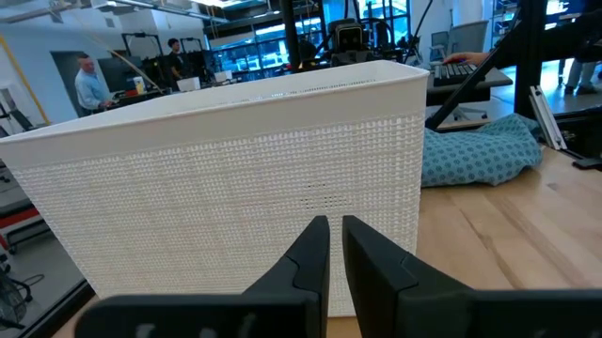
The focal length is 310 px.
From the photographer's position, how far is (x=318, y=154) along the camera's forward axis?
0.205m

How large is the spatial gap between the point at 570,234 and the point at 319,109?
35.2 cm

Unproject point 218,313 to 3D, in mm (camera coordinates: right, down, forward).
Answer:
(-10, 16, 35)

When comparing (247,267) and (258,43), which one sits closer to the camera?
(247,267)

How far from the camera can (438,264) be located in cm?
33.7

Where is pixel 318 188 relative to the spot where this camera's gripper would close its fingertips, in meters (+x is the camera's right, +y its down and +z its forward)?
(0.000, -0.008, 0.106)

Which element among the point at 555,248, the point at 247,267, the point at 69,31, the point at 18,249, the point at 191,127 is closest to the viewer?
the point at 191,127

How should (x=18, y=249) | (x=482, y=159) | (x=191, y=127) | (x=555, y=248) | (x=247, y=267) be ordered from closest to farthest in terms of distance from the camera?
(x=191, y=127) < (x=247, y=267) < (x=555, y=248) < (x=482, y=159) < (x=18, y=249)

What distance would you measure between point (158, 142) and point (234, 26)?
527.4 centimetres

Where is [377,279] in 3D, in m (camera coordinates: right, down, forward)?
(0.016, 0.024, 0.067)

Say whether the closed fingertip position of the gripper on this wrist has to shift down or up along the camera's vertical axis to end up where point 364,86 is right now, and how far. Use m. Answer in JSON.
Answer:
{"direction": "up", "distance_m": 0.070}

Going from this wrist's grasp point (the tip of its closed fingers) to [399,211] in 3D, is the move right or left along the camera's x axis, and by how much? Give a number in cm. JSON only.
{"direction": "right", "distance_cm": 5.9}

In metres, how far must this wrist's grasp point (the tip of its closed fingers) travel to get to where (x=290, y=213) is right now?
0.120

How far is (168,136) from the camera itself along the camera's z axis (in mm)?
208

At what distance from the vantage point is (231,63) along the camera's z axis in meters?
4.916

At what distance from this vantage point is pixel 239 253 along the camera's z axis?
24.9 cm

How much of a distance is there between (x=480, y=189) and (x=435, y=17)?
4.104 meters

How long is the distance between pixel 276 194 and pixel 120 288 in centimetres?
18.8

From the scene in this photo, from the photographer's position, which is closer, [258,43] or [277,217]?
[277,217]

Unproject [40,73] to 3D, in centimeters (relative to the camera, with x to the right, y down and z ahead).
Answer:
(-350.3, -131.4, 402.1)

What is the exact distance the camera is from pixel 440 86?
101.4 cm

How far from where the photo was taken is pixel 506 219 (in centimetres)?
39.3

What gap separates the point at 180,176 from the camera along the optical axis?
22.2 centimetres

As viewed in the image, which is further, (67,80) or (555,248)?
(67,80)

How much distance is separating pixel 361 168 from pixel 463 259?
216 mm

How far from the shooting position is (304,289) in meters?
0.058

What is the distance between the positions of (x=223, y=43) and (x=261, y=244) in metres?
5.345
